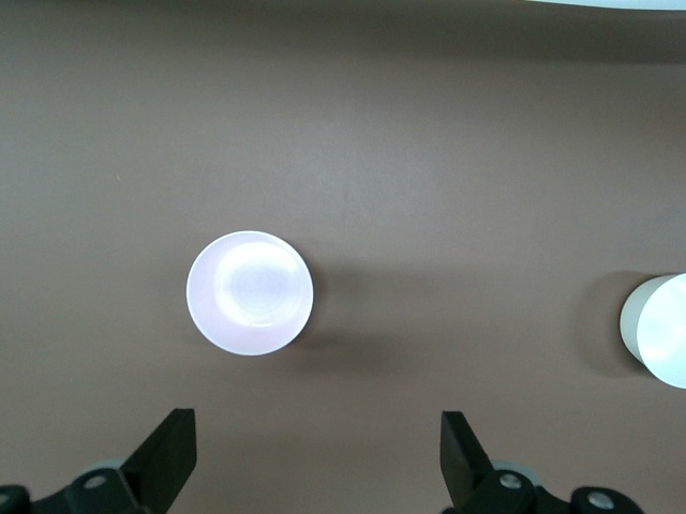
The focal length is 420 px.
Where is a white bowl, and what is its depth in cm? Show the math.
Position in the image: (249, 288)
Edge pixels: (250, 231), (250, 354)
Apparent span = 354 - 231 = 123 px
Real span: about 12.1 cm
Distance = focal length * real span / apparent span = 420 * 12.1 / 123 = 41.3 cm
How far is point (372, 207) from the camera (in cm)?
43.5
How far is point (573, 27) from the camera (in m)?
0.423
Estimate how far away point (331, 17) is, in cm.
41.7
